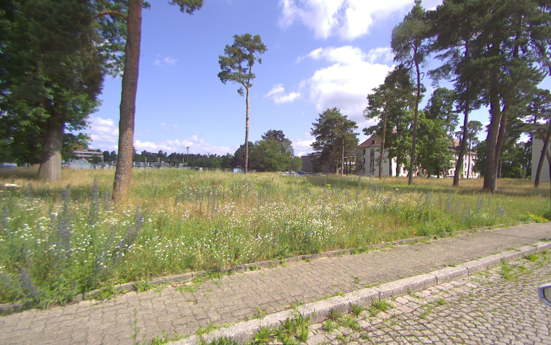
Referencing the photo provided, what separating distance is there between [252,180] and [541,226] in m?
11.9

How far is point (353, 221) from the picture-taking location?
234 inches

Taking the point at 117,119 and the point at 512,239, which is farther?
the point at 117,119

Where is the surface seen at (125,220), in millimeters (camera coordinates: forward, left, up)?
(5974, 3213, -939)

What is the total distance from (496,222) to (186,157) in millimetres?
48114

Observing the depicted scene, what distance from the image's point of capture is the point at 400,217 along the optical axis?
22.7 ft

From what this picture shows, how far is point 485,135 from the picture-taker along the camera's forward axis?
21.1m

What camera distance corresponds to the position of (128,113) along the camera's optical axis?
1062cm

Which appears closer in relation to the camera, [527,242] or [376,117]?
[527,242]

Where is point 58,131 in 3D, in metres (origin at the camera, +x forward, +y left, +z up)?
(20.75, 16.06, 3.02)

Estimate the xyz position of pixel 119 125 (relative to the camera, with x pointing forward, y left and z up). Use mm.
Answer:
(10488, 5864, 1734)

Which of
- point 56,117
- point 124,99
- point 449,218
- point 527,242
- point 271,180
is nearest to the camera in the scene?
point 527,242

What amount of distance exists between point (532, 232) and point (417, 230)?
3.38 meters

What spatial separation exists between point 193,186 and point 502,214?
12.0 metres

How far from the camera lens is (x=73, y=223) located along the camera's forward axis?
5.55 metres

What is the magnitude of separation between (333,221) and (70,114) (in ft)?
72.2

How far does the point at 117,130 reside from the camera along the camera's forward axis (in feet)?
34.6

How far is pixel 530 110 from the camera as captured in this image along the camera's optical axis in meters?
56.6

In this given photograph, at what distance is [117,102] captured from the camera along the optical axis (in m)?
10.4

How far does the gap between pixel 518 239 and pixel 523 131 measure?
79.7 m

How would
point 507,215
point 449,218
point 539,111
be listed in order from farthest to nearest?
point 539,111
point 507,215
point 449,218

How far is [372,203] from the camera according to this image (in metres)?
7.30

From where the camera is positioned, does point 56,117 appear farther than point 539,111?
No
